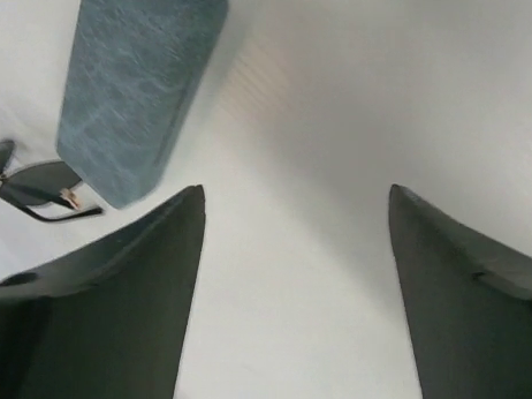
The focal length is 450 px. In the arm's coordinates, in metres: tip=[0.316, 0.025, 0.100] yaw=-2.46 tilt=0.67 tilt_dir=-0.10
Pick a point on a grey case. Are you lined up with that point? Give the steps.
Grey case: pixel (151, 14)
Where the gripper would land if lowered vertically: (380, 102)
Gap right in the image ~ -0.105 m
Gap up in the image ~ 0.040 m
Image right, in the arm's axes = (cos(yaw), sin(yaw)) = (cos(-2.46), sin(-2.46)) = (-0.777, -0.630)
Image up, in the arm's axes = (-sin(yaw), cos(yaw)) = (0.630, -0.777)
Move = gap right * image right + gap up * image up = -0.105 * (-0.777, -0.630) + 0.040 * (0.630, -0.777) = (0.107, 0.035) m
New position = tip + move = (0.316, 0.025) + (0.107, 0.035) = (0.423, 0.060) m
Distance to move = sqrt(0.107**2 + 0.035**2) = 0.113 m
Lined up (within 0.02 m)? 0.113 >= 0.02, so no
